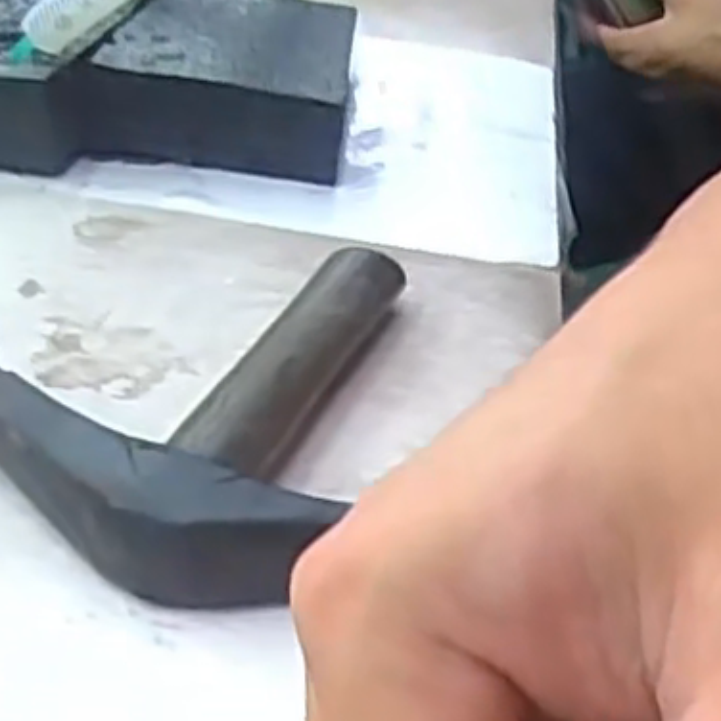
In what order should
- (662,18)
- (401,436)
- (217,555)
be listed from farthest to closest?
(662,18) → (401,436) → (217,555)

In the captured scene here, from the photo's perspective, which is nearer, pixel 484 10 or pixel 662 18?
pixel 484 10

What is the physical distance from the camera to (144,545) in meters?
0.27

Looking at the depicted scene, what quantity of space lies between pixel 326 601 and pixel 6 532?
143 mm

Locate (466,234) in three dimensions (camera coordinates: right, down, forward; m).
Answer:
(0.034, -0.041, 0.411)

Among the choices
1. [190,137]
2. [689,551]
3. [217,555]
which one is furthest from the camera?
[190,137]

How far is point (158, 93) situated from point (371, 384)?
14.5 cm

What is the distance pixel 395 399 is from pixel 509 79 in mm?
230

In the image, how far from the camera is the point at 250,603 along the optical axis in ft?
0.90

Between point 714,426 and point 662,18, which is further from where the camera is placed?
point 662,18

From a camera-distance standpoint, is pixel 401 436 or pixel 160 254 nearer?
pixel 401 436

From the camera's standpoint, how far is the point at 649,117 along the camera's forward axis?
744 millimetres

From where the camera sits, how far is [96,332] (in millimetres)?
354

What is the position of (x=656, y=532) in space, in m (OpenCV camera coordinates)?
(0.036, 0.021, 0.157)

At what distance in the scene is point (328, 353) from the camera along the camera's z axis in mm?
324

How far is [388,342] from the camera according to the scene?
358mm

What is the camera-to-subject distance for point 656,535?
0.16 meters

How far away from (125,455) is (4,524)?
0.124 ft

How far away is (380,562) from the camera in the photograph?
0.17m

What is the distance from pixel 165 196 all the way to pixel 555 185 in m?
0.13

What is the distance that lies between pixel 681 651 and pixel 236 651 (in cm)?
13.2

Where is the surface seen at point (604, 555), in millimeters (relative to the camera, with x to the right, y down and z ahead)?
(30, 24, 158)

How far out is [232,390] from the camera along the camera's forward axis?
0.30 m
